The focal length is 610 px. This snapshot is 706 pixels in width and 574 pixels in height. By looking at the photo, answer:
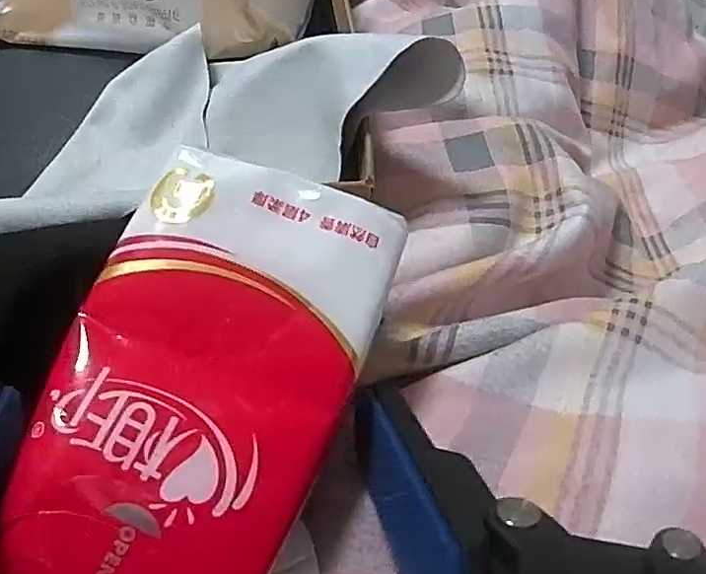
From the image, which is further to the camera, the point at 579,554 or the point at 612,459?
the point at 612,459

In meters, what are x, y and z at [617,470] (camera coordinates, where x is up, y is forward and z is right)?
(-0.037, 0.112, 0.055)

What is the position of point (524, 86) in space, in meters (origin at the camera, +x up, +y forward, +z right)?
(0.065, 0.195, 0.061)

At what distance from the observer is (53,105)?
7.24 inches

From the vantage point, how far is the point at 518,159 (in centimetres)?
16.6

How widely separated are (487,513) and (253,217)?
5.9cm

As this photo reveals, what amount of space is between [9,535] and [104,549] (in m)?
0.016

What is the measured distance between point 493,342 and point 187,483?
74mm

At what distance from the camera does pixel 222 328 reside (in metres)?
0.094

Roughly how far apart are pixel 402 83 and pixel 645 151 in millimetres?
151

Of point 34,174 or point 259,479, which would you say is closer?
point 259,479

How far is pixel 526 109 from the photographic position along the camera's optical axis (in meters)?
0.191

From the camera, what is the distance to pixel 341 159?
15.3 cm

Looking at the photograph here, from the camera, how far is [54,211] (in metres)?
0.124

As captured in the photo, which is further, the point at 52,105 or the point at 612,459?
the point at 52,105

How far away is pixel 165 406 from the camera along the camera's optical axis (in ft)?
0.290

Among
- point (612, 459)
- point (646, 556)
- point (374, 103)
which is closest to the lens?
point (646, 556)

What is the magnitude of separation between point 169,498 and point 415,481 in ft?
0.120

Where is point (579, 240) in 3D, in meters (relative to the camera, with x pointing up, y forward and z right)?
(0.012, 0.166, 0.066)

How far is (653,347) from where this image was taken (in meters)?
0.134

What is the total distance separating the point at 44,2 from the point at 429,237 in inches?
6.65

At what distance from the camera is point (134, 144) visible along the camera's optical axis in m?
0.161

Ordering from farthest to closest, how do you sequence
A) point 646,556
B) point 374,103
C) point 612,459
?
point 374,103, point 612,459, point 646,556
